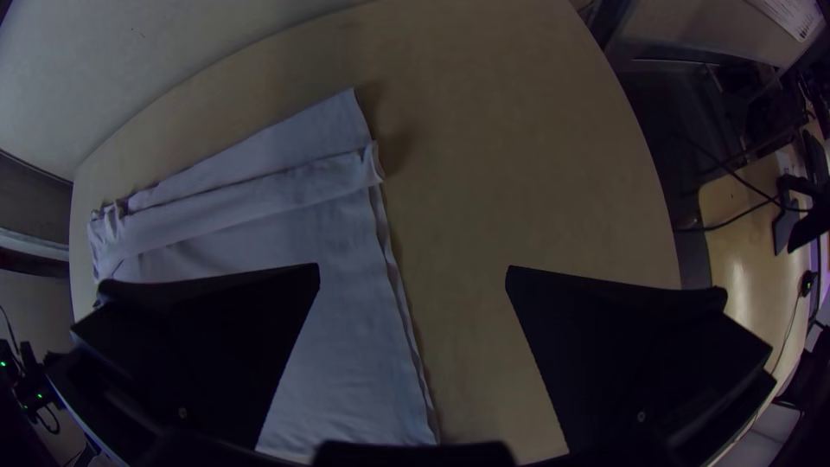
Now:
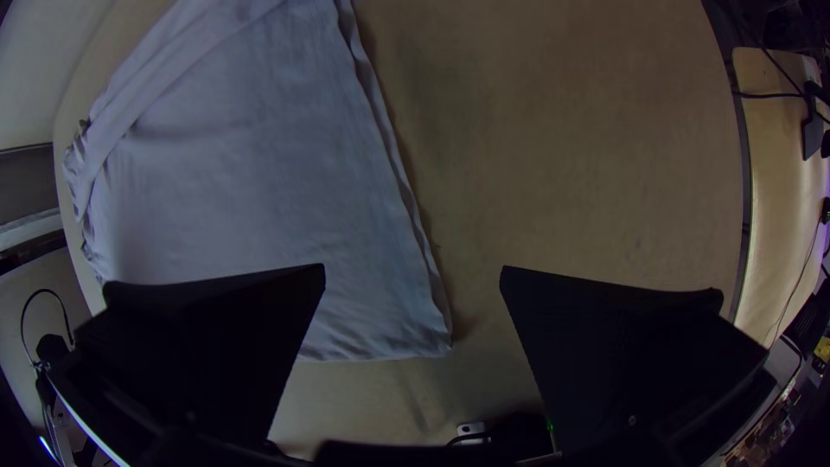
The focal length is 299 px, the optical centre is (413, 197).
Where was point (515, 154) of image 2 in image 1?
[492, 336]
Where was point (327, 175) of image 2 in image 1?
[360, 339]
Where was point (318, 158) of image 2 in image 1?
[354, 327]
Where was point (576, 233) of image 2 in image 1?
[531, 383]
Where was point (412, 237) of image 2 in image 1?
[417, 384]
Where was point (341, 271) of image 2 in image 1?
[362, 401]
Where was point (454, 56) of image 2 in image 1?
[456, 269]
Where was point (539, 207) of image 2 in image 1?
[505, 368]
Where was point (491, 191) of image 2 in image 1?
[473, 359]
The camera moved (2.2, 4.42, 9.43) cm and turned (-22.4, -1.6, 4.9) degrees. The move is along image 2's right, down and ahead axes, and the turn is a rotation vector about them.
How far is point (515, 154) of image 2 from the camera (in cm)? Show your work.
Same point in image 1: (492, 336)
Lens distortion: too large to triangulate
Depth ~ 17.2 cm
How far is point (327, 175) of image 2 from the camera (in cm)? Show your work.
Same point in image 1: (360, 339)
Lens distortion: too large to triangulate
Depth ~ 19.0 cm
